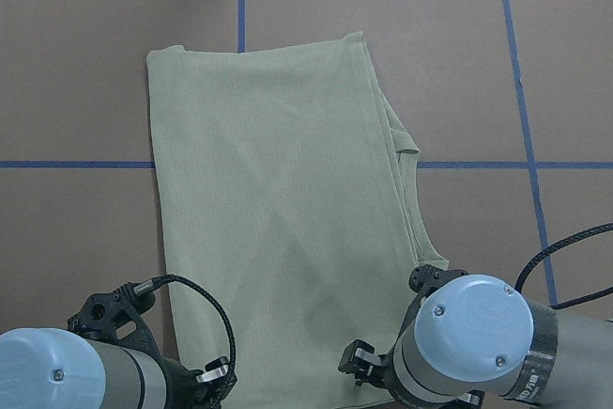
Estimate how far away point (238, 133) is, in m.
0.905
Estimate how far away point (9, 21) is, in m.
0.977
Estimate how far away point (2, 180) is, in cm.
89.1
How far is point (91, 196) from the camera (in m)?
0.887
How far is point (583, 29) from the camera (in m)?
0.983
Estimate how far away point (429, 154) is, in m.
0.903
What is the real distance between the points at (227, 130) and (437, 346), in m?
0.512
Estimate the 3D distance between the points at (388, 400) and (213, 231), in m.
0.301
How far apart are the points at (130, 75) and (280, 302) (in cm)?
39.7
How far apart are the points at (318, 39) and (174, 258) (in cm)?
40.7
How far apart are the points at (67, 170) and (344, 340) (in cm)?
43.4
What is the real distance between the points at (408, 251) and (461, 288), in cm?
35.8
